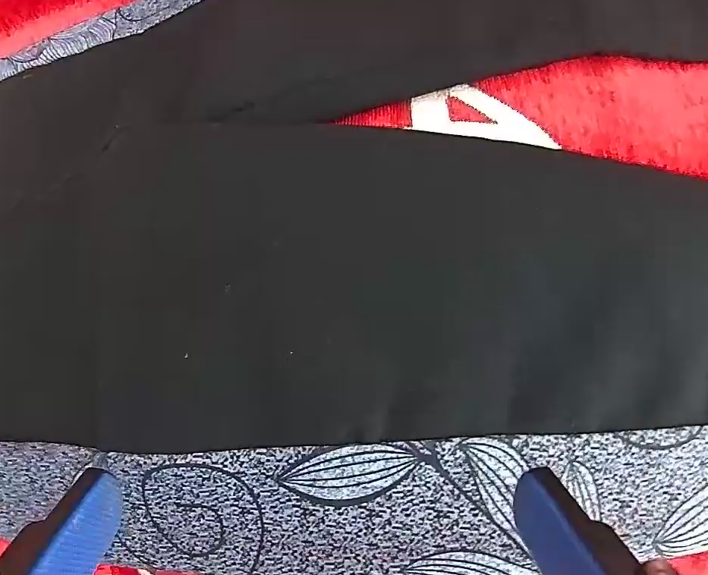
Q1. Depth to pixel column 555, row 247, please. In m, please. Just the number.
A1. 0.162

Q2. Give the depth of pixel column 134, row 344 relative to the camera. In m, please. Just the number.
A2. 0.181

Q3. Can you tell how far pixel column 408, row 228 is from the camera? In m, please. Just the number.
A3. 0.171

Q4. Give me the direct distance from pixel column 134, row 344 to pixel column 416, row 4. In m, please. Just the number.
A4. 0.220

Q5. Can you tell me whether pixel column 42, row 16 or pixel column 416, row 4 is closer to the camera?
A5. pixel column 416, row 4

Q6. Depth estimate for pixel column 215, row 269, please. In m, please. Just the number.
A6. 0.182

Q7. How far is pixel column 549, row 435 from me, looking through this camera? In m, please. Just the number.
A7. 0.148

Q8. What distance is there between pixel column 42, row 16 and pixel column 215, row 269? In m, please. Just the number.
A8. 0.351

